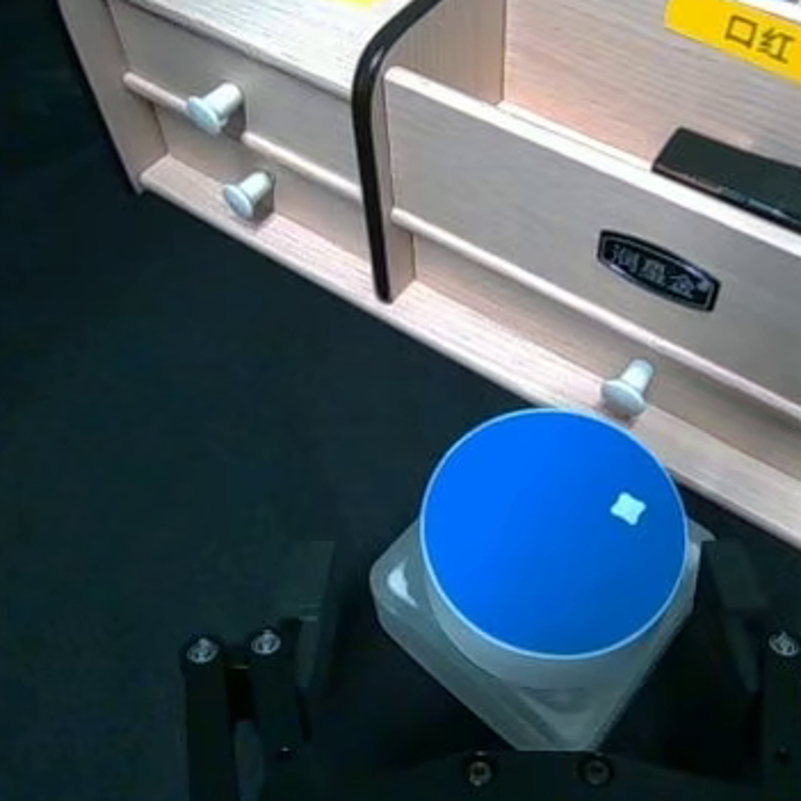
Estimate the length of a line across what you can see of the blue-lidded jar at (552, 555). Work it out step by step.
Physical size ~ 6.8 cm
Opposite edges: (455, 694), (634, 438)
Apparent size = sqrt((634 - 455)**2 + (694 - 438)**2) = 312 px
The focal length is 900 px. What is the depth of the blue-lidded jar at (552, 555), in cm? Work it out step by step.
Depth = focal length * physical size / apparent size = 900 * 6.8 / 312 = 19.6 cm
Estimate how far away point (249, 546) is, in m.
0.232
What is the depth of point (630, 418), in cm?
25.1
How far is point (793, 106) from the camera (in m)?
0.222
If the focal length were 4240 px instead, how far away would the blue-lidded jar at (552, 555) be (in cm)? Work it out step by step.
Depth = focal length * physical size / apparent size = 4240 * 6.8 / 312 = 92.4 cm
